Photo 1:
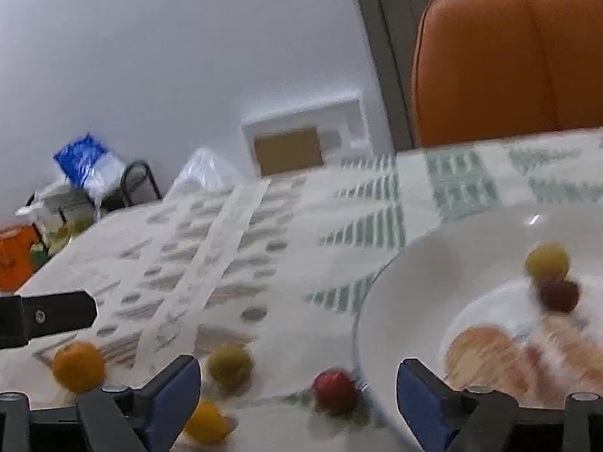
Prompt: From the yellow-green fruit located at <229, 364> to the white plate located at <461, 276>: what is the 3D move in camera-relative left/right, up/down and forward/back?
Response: right: 13.8 cm, up: 5.1 cm and forward: 0.7 cm

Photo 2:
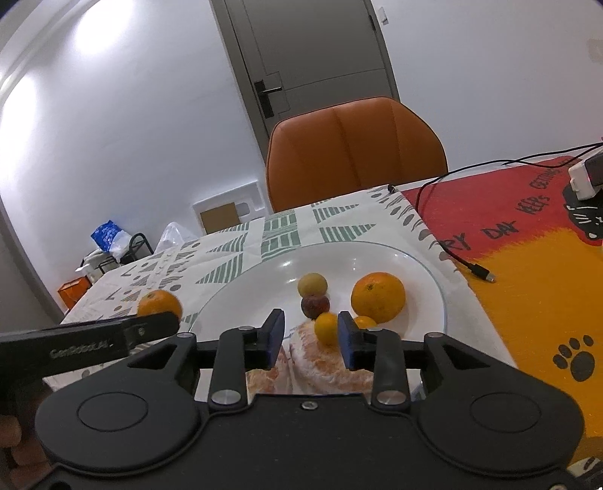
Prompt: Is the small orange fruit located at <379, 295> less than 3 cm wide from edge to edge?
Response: nope

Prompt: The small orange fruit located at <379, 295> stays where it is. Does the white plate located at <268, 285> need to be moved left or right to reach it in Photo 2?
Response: right

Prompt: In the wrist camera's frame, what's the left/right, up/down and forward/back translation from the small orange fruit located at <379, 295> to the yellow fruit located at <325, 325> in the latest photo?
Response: left: 4.1 cm, down: 2.0 cm and back: 0.9 cm

